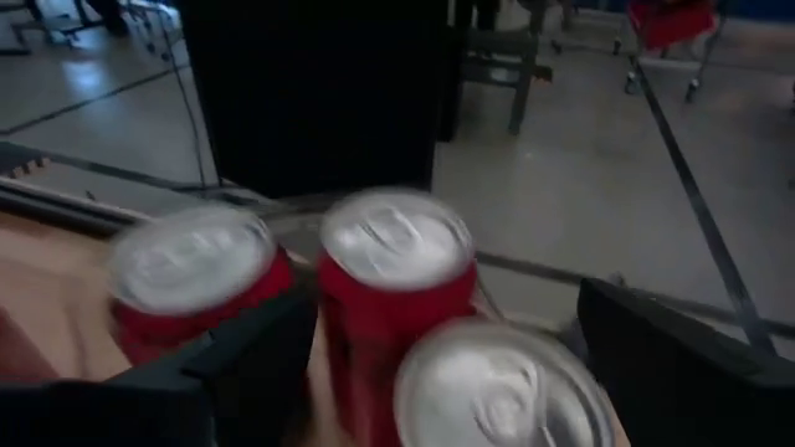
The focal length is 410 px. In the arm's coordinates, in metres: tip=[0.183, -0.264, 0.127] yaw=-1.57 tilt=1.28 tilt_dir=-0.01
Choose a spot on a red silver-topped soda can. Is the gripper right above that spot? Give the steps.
Red silver-topped soda can: at (492, 374)
Where the gripper would land: (437, 337)
Gap right in the image ≈ 0.014 m
Gap up in the image ≈ -0.012 m
Image right, in the arm's axes = (cos(yaw), sin(yaw)) = (cos(-1.57), sin(-1.57)) = (0.001, -1.000)
Image up, in the arm's axes = (-sin(yaw), cos(yaw)) = (1.000, 0.001)
Move = gap right × image right + gap up × image up = 0.014 × (0.001, -1.000) + (-0.012) × (1.000, 0.001) = (-0.012, -0.014) m
Target = tip + move = (0.183, -0.264) + (-0.012, -0.014) = (0.171, -0.278) m
Distance to move = √((-0.012)² + (-0.014)²) = 0.018 m
Lined up (within 0.02 m)? 0.018 < 0.02, so yes
